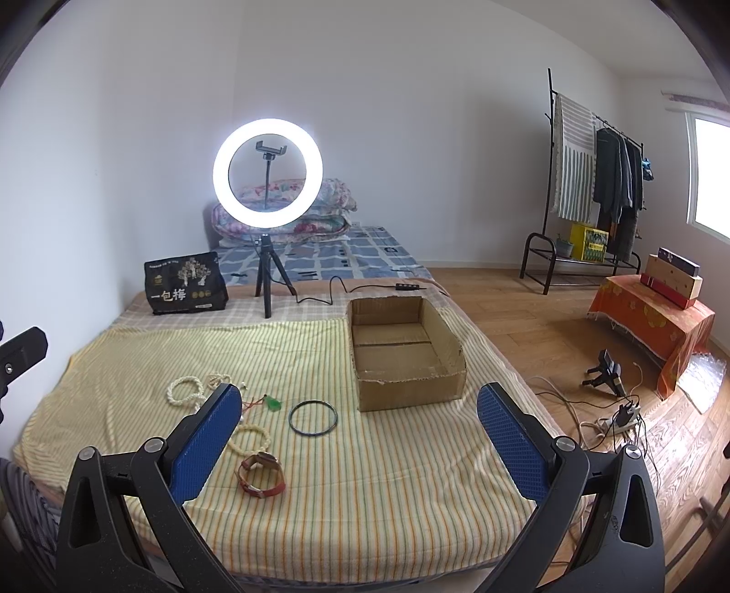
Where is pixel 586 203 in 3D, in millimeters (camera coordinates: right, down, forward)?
(1683, -741, 1478)

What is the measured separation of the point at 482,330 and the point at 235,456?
1.174 meters

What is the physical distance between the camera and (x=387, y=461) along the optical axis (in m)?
0.303

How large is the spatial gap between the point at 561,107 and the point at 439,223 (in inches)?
51.51

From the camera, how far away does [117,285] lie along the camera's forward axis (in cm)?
58.9

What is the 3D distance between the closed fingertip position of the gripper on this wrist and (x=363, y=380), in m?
0.233

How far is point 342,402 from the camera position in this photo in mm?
397

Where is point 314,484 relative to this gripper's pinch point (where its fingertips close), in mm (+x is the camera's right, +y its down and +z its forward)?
(-52, 170, 142)

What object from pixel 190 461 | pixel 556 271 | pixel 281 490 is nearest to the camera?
pixel 190 461

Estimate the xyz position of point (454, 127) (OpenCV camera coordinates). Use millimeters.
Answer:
(653, -1206, 1579)

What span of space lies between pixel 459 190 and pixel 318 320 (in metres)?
1.642

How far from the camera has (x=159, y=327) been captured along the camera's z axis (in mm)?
558

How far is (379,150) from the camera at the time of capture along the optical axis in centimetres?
162.4

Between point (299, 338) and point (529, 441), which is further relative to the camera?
point (299, 338)

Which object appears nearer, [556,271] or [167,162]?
[167,162]

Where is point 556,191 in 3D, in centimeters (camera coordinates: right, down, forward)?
(133.7, -75.9, 144.3)

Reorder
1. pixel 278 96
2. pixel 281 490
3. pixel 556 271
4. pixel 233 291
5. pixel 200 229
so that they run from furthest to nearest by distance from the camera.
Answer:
1. pixel 556 271
2. pixel 278 96
3. pixel 200 229
4. pixel 233 291
5. pixel 281 490

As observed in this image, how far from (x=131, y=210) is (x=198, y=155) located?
602mm

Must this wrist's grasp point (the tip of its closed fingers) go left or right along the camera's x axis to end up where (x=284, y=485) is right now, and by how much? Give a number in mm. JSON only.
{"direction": "left", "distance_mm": 84}

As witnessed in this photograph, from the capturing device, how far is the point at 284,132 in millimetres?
502

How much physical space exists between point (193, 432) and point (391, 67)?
2072 mm

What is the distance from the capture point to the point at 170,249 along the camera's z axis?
2.994 ft

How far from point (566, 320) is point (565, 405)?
759 mm

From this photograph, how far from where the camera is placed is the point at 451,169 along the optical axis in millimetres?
1714

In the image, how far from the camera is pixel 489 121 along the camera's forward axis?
5.098ft

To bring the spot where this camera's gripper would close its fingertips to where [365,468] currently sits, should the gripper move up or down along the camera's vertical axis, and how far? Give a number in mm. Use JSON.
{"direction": "down", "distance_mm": 160}

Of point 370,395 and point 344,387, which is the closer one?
point 370,395
